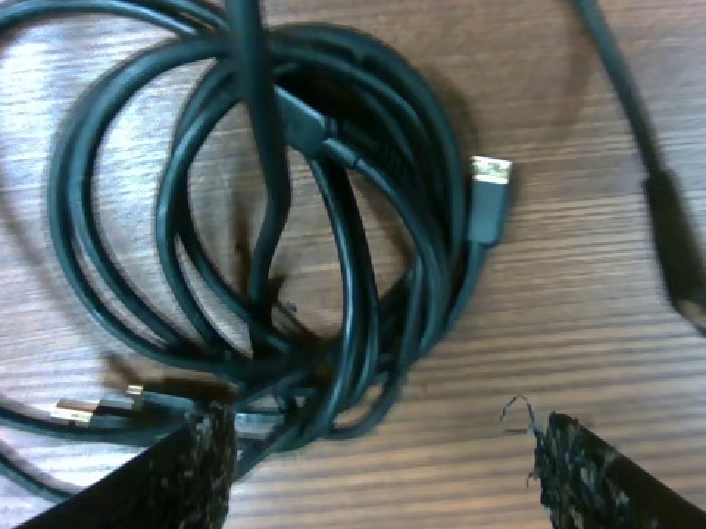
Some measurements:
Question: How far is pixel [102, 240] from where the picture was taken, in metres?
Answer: 0.164 metres.

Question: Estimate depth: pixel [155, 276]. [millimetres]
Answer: 167 millimetres.

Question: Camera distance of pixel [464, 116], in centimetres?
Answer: 14.9 centimetres.

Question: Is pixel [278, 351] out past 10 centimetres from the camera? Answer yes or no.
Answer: Yes.

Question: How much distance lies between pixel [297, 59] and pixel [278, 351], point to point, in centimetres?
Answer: 9.4 centimetres.

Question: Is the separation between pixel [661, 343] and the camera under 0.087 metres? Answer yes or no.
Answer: No.

